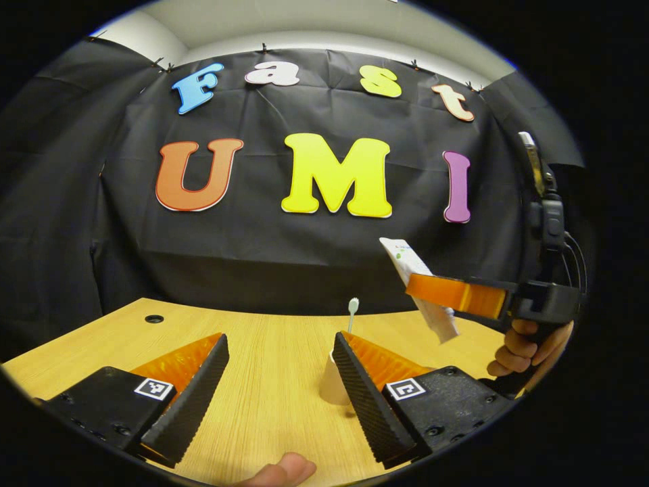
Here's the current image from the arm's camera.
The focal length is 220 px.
Is the point at column 445, row 141 nearer to the camera than the point at column 115, row 223, or the other way round? Use a full sentence. Answer: Depth-wise, of the point at column 115, row 223 and the point at column 445, row 141, the nearer is the point at column 115, row 223.
What's the distance to the point at column 400, row 388 from the camera position? Use a full sentence. Answer: The camera is separated from the point at column 400, row 388 by 6.8 centimetres.
Checking: how far is the point at column 132, row 252 from my camera right now? Use a full sentence. Answer: Measured from the camera, the point at column 132, row 252 is 46.9 centimetres away.
